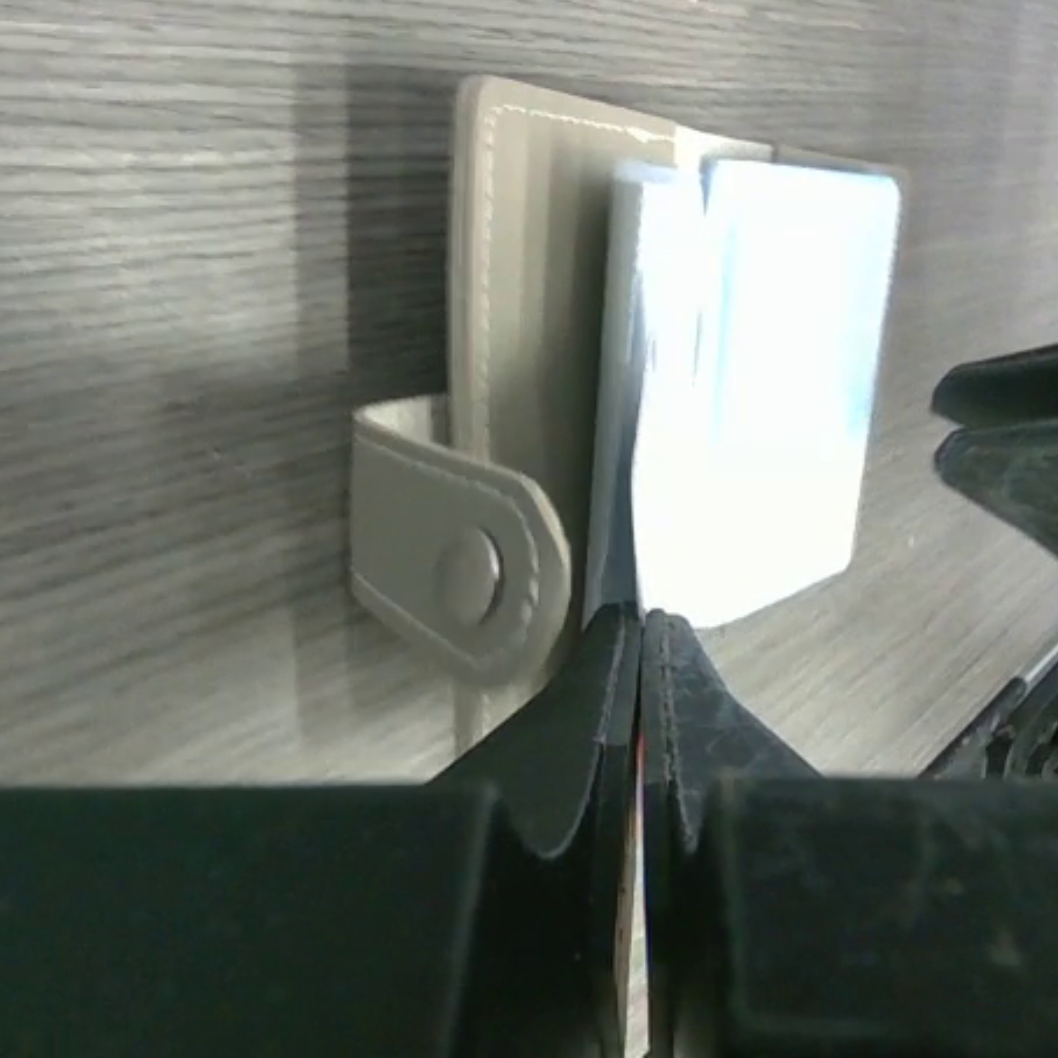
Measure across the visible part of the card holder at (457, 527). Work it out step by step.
Real size ≈ 8.5 cm
Opposite edges: (401, 633), (623, 109)
Apparent size = √((623 − 401)² + (633 − 109)²) = 569 px
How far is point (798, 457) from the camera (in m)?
0.229
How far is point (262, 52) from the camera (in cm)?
12.3
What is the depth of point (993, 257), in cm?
32.2
